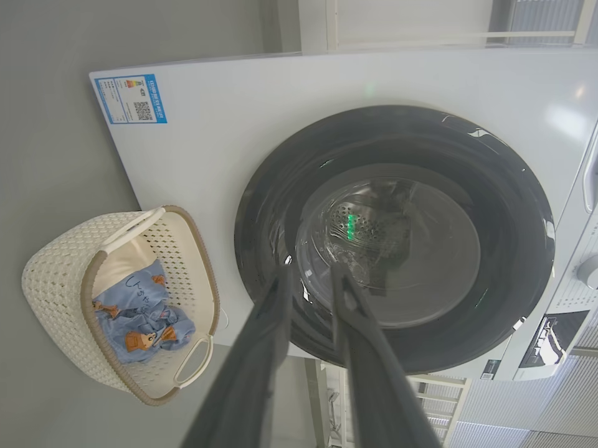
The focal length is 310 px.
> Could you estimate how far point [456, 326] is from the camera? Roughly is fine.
0.50 meters
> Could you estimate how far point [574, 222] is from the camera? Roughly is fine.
0.39 meters
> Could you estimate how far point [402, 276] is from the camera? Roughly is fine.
0.54 meters
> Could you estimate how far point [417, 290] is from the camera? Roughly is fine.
0.54 meters
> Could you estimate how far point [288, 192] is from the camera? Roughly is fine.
0.45 meters
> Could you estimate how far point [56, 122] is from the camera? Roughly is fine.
0.44 meters
